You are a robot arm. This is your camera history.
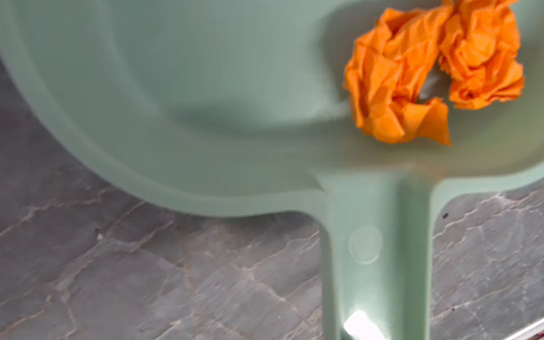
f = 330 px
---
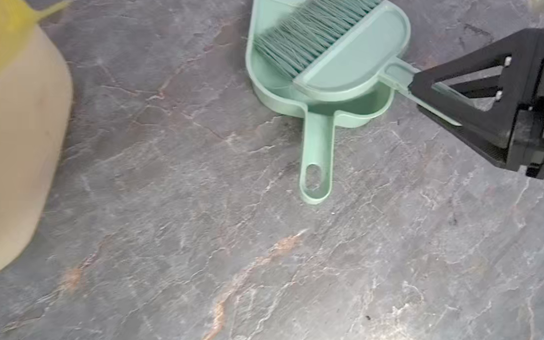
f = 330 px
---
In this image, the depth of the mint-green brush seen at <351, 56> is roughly 29.9 cm.
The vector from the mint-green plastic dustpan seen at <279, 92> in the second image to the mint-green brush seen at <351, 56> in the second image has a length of 7.2 cm.
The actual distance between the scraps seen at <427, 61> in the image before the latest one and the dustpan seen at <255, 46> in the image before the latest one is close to 4.9 cm.
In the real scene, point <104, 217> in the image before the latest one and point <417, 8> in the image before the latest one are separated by 11.3 cm, point to point.
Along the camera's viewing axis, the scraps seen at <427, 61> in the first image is 8.9 cm out.
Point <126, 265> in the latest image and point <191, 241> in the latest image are 5.1 cm apart.
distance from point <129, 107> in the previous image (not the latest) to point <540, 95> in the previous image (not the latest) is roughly 11.8 cm
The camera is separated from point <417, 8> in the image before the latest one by 9.7 cm.
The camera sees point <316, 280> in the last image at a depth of 30.1 cm.
